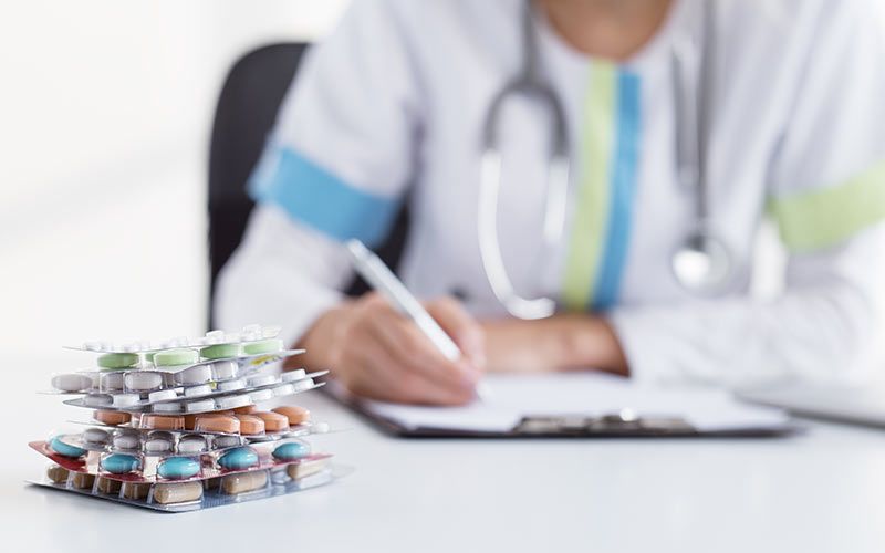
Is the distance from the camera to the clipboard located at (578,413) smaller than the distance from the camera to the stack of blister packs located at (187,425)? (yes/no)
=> No
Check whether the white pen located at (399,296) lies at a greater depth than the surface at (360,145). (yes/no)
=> No
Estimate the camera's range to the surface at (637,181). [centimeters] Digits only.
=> 134.5
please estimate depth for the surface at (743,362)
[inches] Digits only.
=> 50.8
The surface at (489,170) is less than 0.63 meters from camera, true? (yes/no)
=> No
